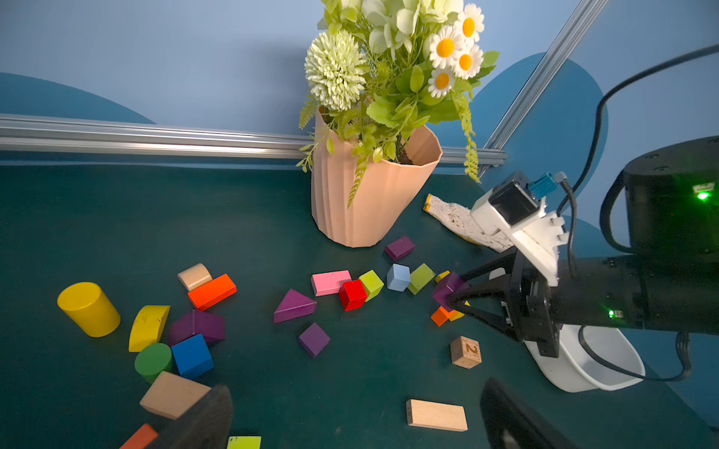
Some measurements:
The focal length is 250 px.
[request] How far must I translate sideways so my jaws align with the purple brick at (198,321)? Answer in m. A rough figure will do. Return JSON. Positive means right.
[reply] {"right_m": -0.17}
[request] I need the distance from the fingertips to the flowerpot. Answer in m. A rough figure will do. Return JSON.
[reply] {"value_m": 0.32}
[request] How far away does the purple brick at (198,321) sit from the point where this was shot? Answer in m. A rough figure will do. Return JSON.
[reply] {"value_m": 0.28}
